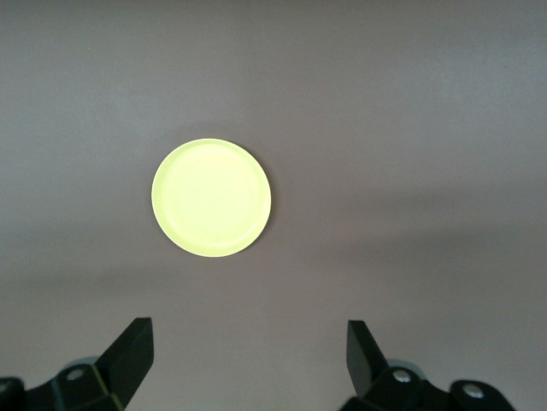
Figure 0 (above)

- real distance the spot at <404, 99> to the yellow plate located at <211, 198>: 33.4 cm.
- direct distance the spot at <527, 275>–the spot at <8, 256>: 87.0 cm.
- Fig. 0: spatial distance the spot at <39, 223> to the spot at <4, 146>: 13.6 cm.
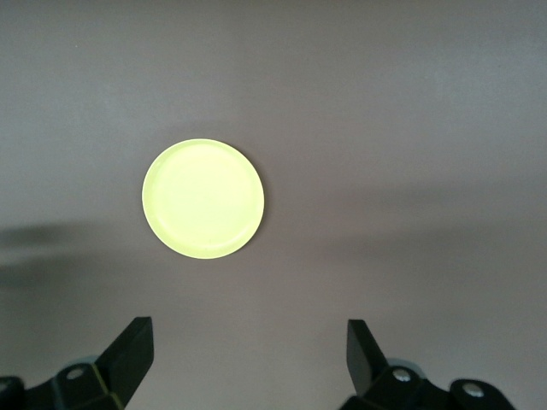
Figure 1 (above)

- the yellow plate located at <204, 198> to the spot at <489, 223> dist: 45.3 cm.
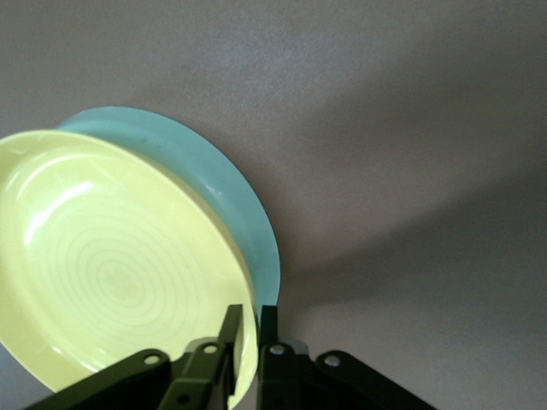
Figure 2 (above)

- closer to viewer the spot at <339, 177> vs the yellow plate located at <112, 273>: The spot at <339, 177>.
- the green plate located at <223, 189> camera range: 18.0 cm.
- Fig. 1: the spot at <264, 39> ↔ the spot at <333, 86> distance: 12.4 cm.
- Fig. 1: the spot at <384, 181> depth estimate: 51.4 cm.
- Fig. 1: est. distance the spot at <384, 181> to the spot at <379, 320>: 22.9 cm.
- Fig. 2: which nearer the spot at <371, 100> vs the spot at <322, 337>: The spot at <371, 100>.
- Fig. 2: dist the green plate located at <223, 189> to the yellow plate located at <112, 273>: 9.3 cm.
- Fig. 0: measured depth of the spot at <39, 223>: 55.3 cm.
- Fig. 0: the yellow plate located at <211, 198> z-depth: 52.9 cm.
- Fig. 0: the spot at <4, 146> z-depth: 53.3 cm.
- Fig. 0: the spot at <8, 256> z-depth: 56.4 cm.
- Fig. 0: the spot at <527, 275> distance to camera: 53.0 cm.
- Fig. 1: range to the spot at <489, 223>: 52.0 cm.
